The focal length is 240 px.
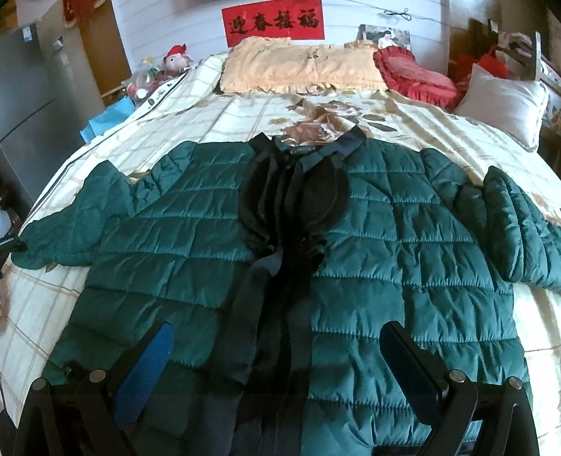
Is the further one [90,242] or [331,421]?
[90,242]

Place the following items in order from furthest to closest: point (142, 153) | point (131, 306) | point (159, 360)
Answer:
1. point (142, 153)
2. point (131, 306)
3. point (159, 360)

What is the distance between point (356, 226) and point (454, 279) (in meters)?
0.105

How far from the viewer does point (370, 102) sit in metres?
0.554

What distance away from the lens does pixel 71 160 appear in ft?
1.645

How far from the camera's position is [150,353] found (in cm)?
7.5

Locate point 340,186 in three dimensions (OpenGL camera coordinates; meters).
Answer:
(0.066, 0.046, -0.261)

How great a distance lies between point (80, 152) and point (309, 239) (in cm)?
72.2

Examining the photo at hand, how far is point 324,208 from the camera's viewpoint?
9.38 inches

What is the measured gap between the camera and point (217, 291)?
178 millimetres

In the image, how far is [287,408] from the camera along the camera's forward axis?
0.385 ft

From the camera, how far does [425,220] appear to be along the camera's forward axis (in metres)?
0.215

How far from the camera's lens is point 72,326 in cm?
16.2

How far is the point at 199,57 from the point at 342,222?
4.259 feet

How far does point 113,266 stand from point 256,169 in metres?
0.194

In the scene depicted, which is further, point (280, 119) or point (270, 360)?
point (280, 119)

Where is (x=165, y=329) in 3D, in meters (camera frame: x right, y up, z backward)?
(-0.050, -0.043, -0.091)

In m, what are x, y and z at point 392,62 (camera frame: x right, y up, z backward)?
(0.479, 0.723, -0.789)

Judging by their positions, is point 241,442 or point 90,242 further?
point 90,242

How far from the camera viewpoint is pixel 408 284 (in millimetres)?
173

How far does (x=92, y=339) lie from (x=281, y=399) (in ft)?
0.564

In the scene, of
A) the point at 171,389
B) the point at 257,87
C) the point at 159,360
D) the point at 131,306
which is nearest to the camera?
the point at 159,360

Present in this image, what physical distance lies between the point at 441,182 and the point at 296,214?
0.599 feet
